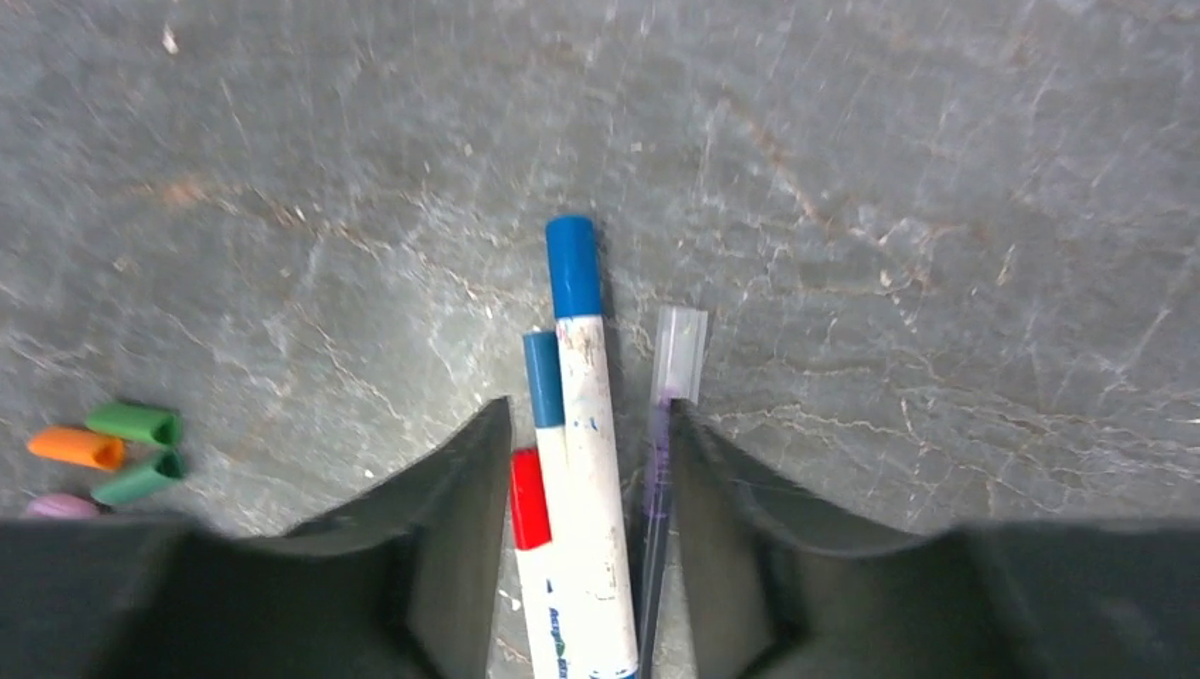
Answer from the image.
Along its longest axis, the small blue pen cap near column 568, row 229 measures 31 millimetres.
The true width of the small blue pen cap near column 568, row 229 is 14 millimetres.
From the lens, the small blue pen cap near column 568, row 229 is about 187 millimetres away.
